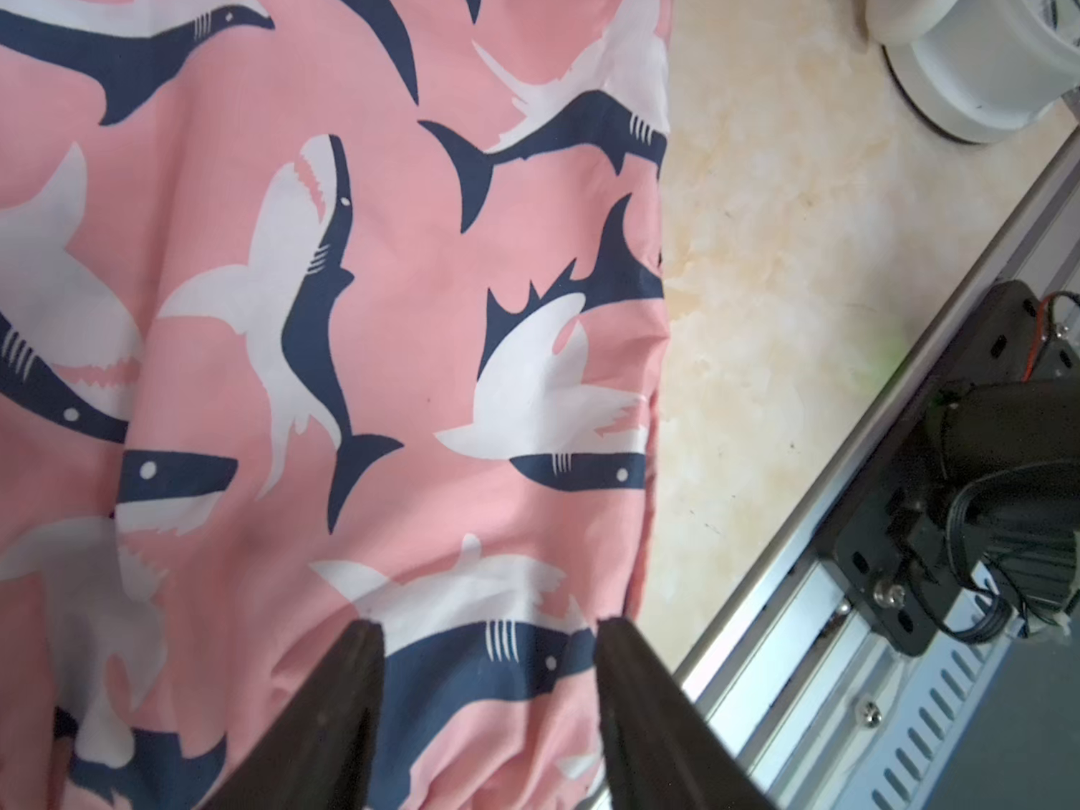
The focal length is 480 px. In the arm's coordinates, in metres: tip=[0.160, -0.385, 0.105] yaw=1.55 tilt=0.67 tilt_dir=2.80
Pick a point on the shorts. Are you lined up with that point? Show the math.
Shorts: at (237, 323)
Spot straight below the gripper: (422, 558)
Offset right in the image ≈ -0.069 m
Offset up in the image ≈ 0.080 m
Image right, in the arm's axes = (cos(yaw), sin(yaw)) = (cos(1.55), sin(1.55)) = (0.021, 1.000)
Image up, in the arm's axes = (-sin(yaw), cos(yaw)) = (-1.000, 0.021)
Move = offset right × image right + offset up × image up = -0.069 × (0.021, 1.000) + 0.080 × (-1.000, 0.021) = (-0.081, -0.067) m
Target = tip + move = (0.160, -0.385) + (-0.081, -0.067) = (0.079, -0.452) m
Length of the move = √((-0.081)² + (-0.067)²) = 0.105 m
Lined up (within 0.02 m)? 0.105 ≥ 0.02, so no
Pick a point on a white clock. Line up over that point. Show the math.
White clock: at (1010, 31)
Spot straight below the gripper: (422, 558)
Offset right in the image ≈ 0.284 m
Offset up in the image ≈ 0.232 m
Image right, in the arm's axes = (cos(yaw), sin(yaw)) = (cos(1.55), sin(1.55)) = (0.021, 1.000)
Image up, in the arm's axes = (-sin(yaw), cos(yaw)) = (-1.000, 0.021)
Move = offset right × image right + offset up × image up = 0.284 × (0.021, 1.000) + 0.232 × (-1.000, 0.021) = (-0.226, 0.289) m
Target = tip + move = (0.160, -0.385) + (-0.226, 0.289) = (-0.066, -0.096) m
Length of the move = √((-0.226)² + 0.289²) = 0.367 m
Lined up to begin with (within 0.02 m)? 0.367 ≥ 0.02, so no
